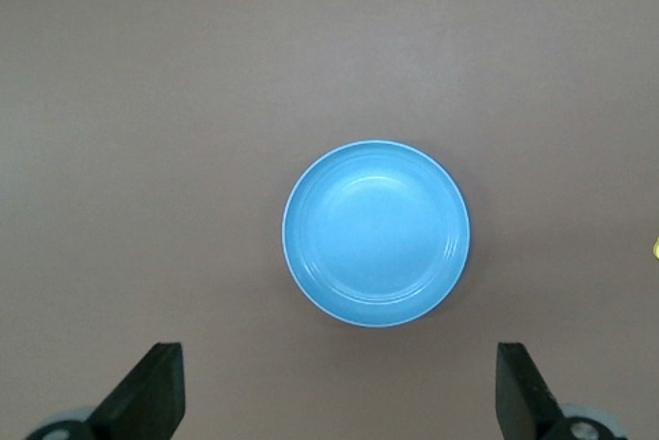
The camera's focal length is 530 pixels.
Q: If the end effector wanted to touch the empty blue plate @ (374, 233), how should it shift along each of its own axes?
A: Right 0.009 m, down 0.061 m, forward 0.406 m
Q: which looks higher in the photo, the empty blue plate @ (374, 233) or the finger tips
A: The empty blue plate @ (374, 233)
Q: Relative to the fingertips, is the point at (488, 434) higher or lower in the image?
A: Lower
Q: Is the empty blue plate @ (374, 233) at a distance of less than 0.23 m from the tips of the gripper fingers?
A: No
